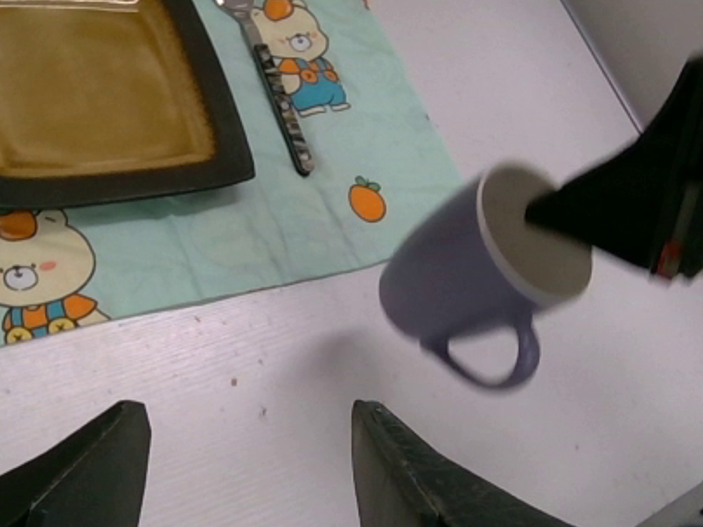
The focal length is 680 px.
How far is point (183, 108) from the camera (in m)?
0.48
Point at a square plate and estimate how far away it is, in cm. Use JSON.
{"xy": [77, 80], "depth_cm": 46.0}
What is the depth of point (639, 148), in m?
0.32
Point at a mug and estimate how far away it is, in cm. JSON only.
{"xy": [474, 272], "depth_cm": 34.8}
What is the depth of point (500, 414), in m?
0.52
